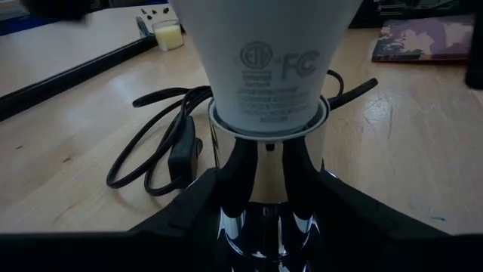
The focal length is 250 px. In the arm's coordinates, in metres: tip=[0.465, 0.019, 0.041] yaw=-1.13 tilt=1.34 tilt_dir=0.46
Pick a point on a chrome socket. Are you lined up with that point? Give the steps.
Chrome socket: at (266, 177)
Going straight down, the gripper lands at: (267, 233)
Offset right in the image ≈ 0.000 m
Offset up in the image ≈ -0.020 m (measured parallel to the ground, though from here the point appears above the landing spot)
Image right, in the arm's axes = (cos(yaw), sin(yaw)) = (cos(-1.13), sin(-1.13)) = (0.427, -0.904)
Image up, in the arm's axes = (-sin(yaw), cos(yaw)) = (0.904, 0.427)
Move = offset right × image right + offset up × image up = 0.000 × (0.427, -0.904) + (-0.020) × (0.904, 0.427) = (-0.018, -0.009) m
New position = tip + move = (0.465, 0.019) + (-0.018, -0.009) = (0.447, 0.010) m
Length of the move = √((-0.018)² + (-0.009)²) = 0.02012 m
Lined up (within 0.02 m)? 0.02012 ≥ 0.02, so no
